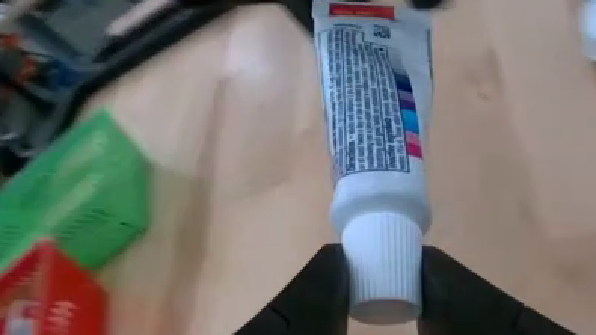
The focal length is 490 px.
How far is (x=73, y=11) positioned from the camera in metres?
4.347

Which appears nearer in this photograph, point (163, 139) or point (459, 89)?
point (459, 89)

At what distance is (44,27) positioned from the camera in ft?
8.369

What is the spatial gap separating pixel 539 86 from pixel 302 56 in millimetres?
196

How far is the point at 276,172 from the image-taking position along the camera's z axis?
12.71 inches

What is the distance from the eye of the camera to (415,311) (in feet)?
0.294

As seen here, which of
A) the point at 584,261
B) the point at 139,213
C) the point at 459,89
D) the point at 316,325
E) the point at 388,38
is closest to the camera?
the point at 316,325

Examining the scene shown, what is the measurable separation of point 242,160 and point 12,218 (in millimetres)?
237

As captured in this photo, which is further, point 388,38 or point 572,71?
point 572,71

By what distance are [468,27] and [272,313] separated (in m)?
0.266

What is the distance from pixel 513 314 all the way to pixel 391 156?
4.7cm

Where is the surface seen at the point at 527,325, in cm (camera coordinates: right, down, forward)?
(3.2, 2.2, 6.5)

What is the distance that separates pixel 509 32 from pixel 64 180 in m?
0.379

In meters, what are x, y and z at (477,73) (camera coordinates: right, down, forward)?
(0.100, -0.052, 0.266)

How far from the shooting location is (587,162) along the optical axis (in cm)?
19.9

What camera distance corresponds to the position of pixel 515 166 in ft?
0.717

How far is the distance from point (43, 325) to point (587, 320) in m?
0.277

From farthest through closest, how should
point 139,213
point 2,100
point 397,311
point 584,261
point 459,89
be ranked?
point 2,100, point 139,213, point 459,89, point 584,261, point 397,311

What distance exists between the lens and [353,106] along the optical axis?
11.9 centimetres

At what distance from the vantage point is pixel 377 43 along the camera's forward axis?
137mm

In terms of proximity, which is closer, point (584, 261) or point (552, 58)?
point (584, 261)

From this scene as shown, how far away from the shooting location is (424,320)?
0.296ft

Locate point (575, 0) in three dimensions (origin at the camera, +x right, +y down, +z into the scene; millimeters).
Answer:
(150, -90, 255)
